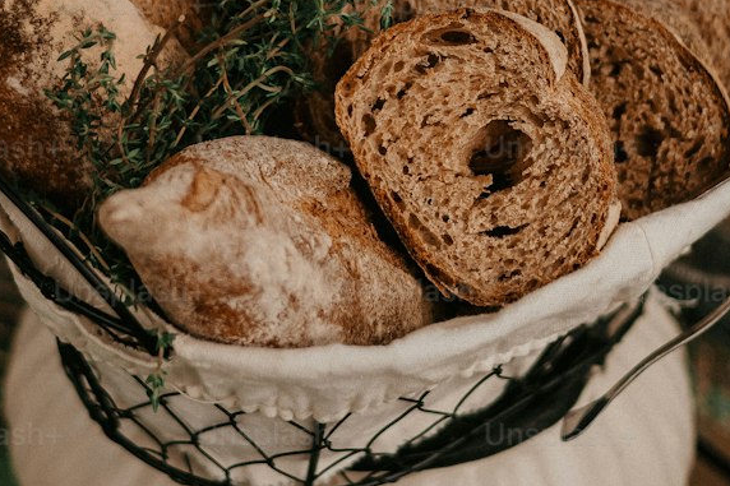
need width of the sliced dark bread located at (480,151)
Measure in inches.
About 3.5 inches.
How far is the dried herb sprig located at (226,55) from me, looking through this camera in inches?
About 24.5 inches.
